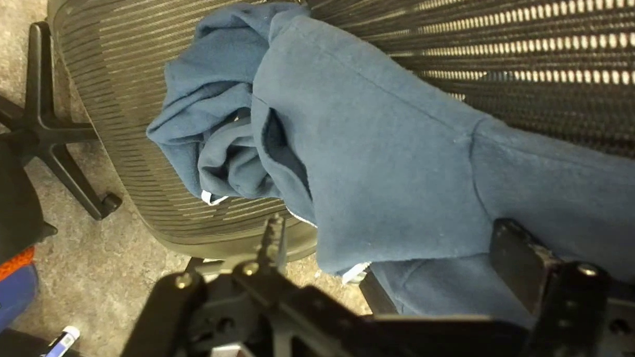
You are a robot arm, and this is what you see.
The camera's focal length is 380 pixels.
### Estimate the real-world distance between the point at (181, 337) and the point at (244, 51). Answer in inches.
About 18.3 in

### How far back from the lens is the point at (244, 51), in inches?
About 19.7 in

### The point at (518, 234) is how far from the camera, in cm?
About 14.2 cm

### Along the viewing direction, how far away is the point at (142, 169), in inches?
About 28.7 in

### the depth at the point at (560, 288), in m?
About 0.101 m

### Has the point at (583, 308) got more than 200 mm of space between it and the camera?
No

